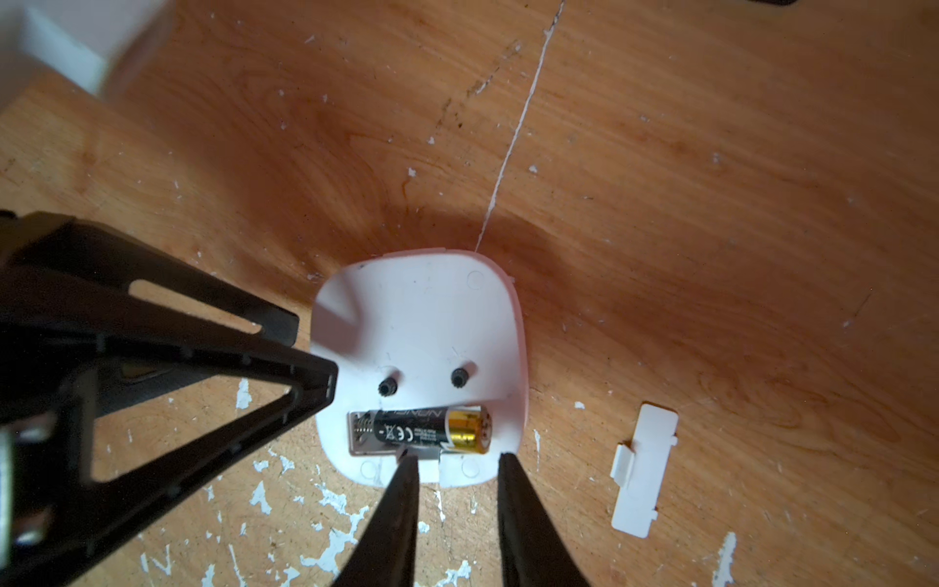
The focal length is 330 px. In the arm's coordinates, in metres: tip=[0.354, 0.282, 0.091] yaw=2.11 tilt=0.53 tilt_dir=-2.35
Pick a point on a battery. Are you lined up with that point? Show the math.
Battery: pixel (455, 429)
Spot straight below the gripper: (471, 440)
Offset right in the image ≈ -0.007 m
Offset up in the image ≈ 0.003 m
Image right, in the arm's axes = (cos(yaw), sin(yaw)) = (cos(2.11), sin(2.11)) = (-0.513, 0.858)
Image up, in the arm's axes = (-sin(yaw), cos(yaw)) = (-0.858, -0.513)
Move = offset right × image right + offset up × image up = -0.007 × (-0.513, 0.858) + 0.003 × (-0.858, -0.513) = (0.001, -0.008) m
Goal = tip + move = (0.354, 0.282) + (0.001, -0.008) = (0.355, 0.274) m
Distance to move = √(0.001² + (-0.008)²) = 0.008 m
Lined up (within 0.02 m)? 0.008 < 0.02, so yes
